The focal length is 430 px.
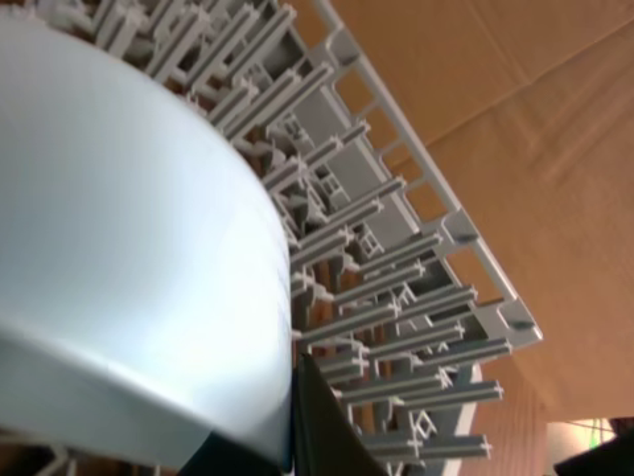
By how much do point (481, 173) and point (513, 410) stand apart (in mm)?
288

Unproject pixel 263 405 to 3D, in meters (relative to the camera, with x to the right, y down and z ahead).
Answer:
(-0.009, 0.026, 0.067)

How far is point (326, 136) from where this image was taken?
15.96 inches

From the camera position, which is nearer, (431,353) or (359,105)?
(359,105)

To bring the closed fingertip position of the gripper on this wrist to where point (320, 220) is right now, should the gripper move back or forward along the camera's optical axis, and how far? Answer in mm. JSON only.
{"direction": "forward", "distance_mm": 267}

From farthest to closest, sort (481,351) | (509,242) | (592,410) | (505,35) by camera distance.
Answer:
(592,410) → (509,242) → (505,35) → (481,351)

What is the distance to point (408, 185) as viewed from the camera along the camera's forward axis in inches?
15.72

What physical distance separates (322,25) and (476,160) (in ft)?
0.785

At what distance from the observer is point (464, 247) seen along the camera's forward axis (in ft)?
1.314

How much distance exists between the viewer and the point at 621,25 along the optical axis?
1.343 feet

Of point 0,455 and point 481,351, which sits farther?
point 481,351

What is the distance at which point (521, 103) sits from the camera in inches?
18.34

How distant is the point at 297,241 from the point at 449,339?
15.1 centimetres

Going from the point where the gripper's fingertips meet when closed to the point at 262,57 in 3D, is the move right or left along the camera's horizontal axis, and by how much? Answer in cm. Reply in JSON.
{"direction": "left", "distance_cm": 4.2}

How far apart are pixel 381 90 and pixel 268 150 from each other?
0.111 meters

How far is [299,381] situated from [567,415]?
66.2 cm

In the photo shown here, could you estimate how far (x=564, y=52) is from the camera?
0.434 meters

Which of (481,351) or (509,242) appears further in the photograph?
(509,242)

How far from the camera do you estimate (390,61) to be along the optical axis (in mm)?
498

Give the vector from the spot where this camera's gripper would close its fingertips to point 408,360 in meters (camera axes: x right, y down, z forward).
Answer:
(0.088, 0.071, 0.286)

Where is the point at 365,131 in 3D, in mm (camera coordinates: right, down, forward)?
(42, -94, 386)

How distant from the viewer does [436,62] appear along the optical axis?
48.1 centimetres

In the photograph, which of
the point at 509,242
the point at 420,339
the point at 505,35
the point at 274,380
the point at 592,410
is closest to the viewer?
the point at 274,380

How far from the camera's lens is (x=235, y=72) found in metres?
0.366

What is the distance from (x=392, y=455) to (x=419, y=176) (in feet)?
0.744

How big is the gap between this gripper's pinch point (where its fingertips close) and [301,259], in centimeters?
23.3

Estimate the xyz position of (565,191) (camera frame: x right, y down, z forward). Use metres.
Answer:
(0.264, -0.050, 0.484)
